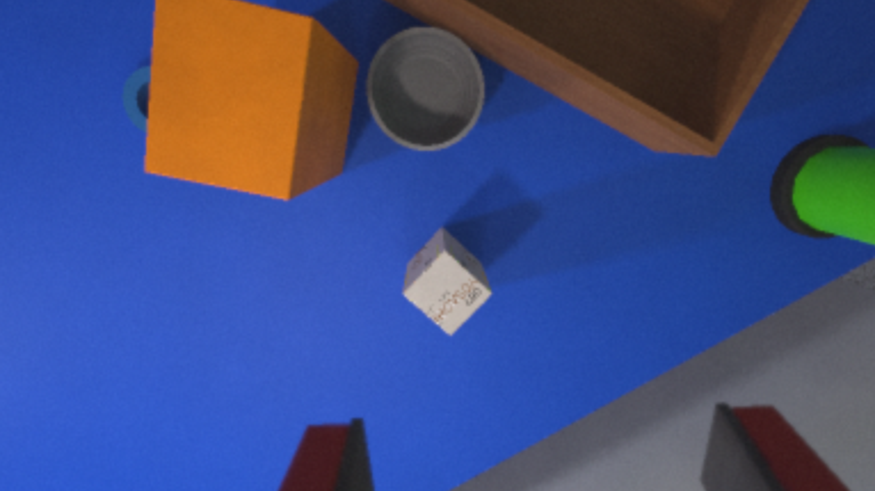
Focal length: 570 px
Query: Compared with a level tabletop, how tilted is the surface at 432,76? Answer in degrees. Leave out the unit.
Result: 1
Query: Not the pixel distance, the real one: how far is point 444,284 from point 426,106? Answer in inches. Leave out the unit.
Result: 6.2
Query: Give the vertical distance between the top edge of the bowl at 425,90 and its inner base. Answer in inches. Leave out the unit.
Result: 1.7
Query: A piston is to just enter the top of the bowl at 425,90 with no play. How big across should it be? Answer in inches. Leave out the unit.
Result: 3.2
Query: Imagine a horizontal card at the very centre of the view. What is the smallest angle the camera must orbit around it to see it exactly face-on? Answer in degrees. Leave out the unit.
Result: 11
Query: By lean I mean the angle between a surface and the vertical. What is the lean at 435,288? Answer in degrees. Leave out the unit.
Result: 90
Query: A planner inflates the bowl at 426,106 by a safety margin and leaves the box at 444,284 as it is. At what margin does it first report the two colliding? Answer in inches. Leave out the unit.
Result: 2.6
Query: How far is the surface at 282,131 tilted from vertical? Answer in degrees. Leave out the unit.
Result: 90
